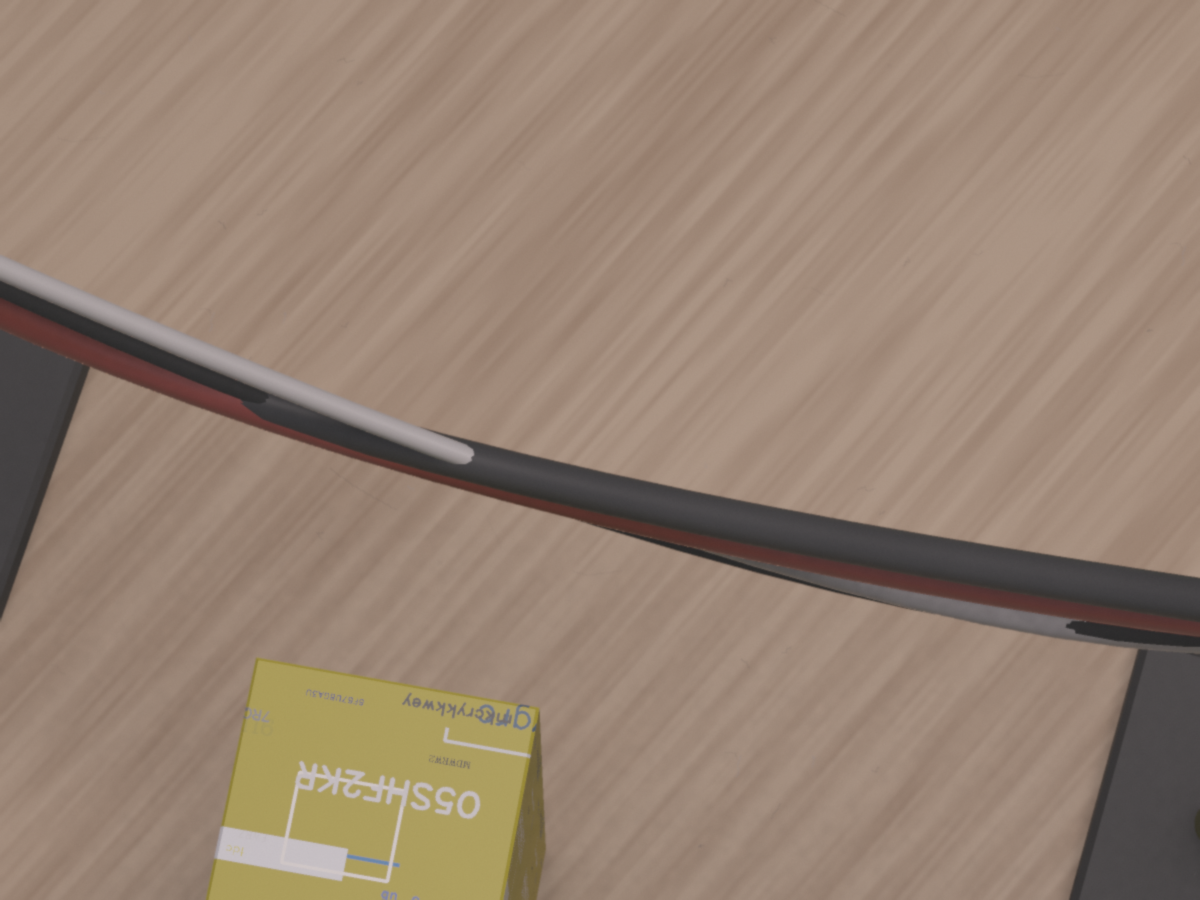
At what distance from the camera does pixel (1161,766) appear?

approximately 119.0 cm

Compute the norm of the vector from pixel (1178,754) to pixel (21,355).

approximately 34.9 cm

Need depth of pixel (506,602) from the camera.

approximately 121.8 cm

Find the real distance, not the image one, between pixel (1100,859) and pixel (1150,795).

approximately 2.3 cm

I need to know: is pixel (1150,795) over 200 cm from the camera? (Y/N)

N

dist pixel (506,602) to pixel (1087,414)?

approximately 17.8 cm

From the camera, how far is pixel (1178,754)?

approximately 119.1 cm

